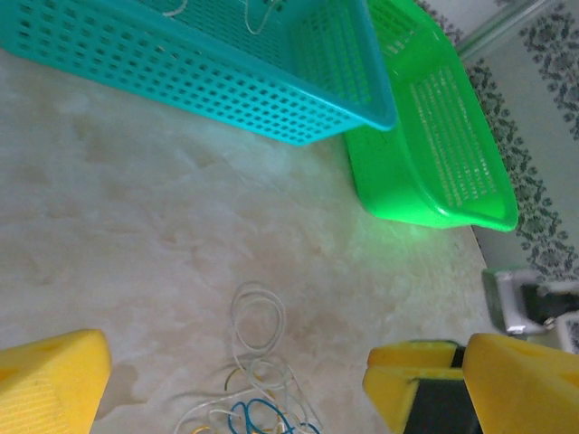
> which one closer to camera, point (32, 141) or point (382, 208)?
point (32, 141)
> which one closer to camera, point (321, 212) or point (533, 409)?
point (533, 409)
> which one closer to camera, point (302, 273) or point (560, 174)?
point (302, 273)
